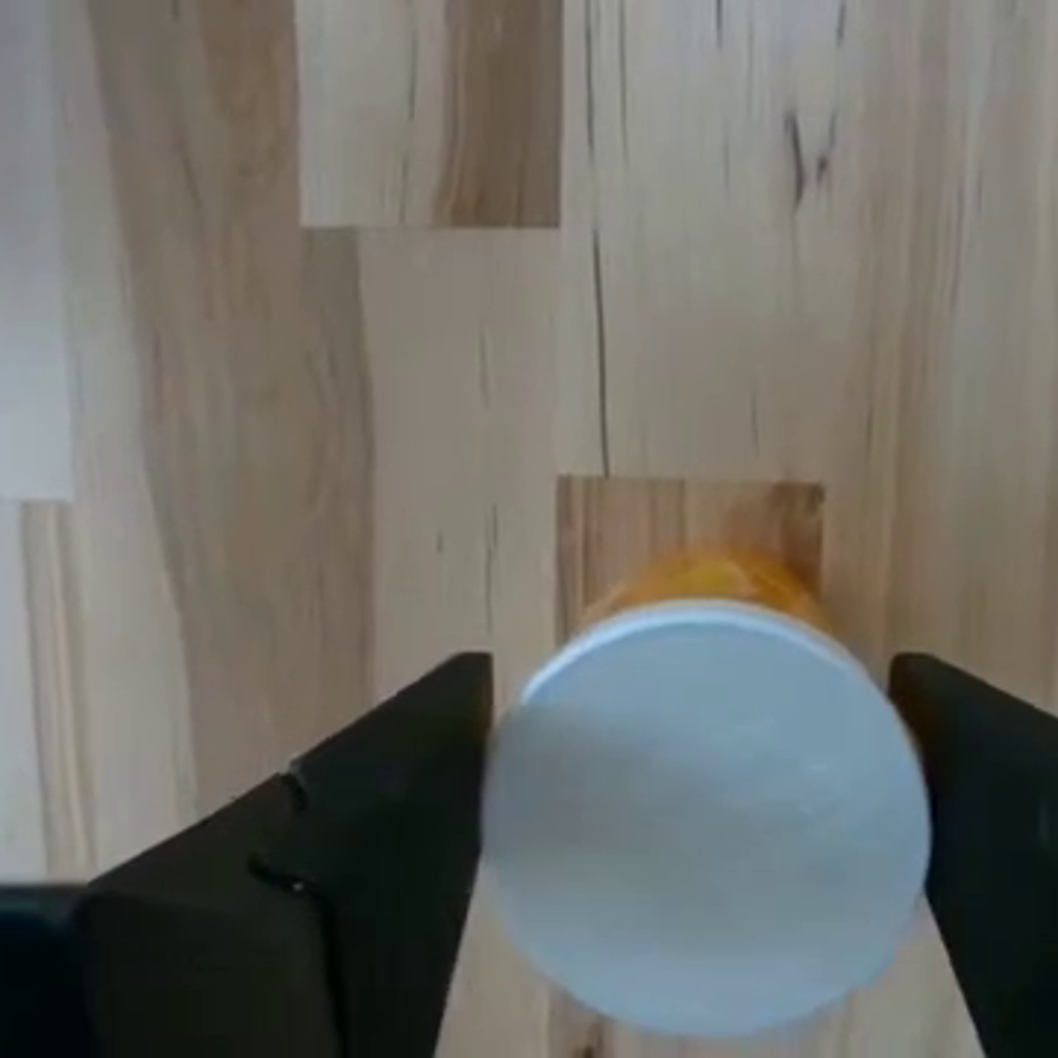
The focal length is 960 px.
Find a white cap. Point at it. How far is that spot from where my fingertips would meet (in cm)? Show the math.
Where the fingertips would meet: at (705, 702), depth ≈ 11.0 cm
White cap: at (706, 809), depth ≈ 9.3 cm
Ahead = object depth − fingertip depth = 9.3 − 11.0 = -1.7 cm
Right of the fingertips ≈ -0.1 cm
Down from the fingertips ≈ 0.8 cm
Total distance = √(ahead² + right² + down²) = √((-1.7)² + (-0.1)² + 0.8²) = 1.9 cm
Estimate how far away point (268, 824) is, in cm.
6.6
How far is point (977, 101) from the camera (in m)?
0.148
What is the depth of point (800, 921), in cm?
9.5
